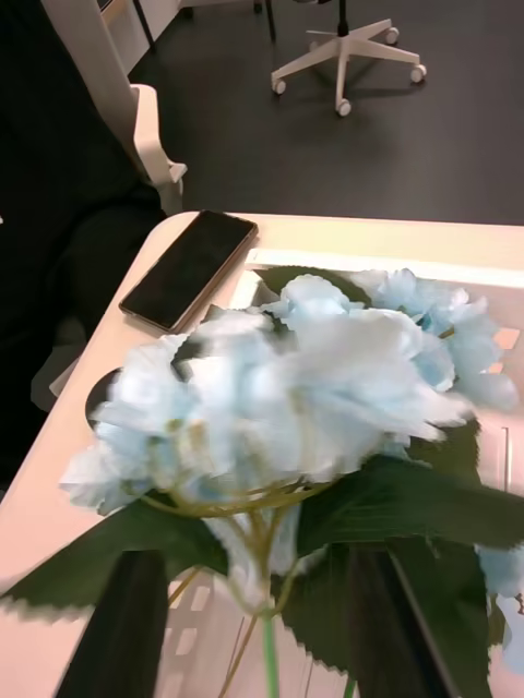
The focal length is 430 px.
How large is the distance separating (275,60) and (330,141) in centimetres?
85.7

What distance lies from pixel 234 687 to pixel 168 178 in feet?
2.67

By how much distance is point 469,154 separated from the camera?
5.107 ft

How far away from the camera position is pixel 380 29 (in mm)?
1962

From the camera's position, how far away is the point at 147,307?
457 mm

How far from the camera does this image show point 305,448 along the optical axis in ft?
0.41

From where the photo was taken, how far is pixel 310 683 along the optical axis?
0.874 feet

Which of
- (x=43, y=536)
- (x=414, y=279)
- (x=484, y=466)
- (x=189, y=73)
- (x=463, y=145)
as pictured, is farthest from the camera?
(x=189, y=73)

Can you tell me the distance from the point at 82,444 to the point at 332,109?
1.96 m

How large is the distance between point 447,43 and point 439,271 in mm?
2332

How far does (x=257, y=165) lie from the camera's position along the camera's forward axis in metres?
1.81

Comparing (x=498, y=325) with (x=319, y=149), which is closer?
(x=498, y=325)

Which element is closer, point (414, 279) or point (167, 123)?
point (414, 279)

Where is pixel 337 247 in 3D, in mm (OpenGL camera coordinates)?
(86, 113, -471)

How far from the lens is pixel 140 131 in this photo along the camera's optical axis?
806 millimetres

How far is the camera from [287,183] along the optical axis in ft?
5.58

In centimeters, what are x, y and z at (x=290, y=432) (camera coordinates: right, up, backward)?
(0.9, -2.4, -12.4)

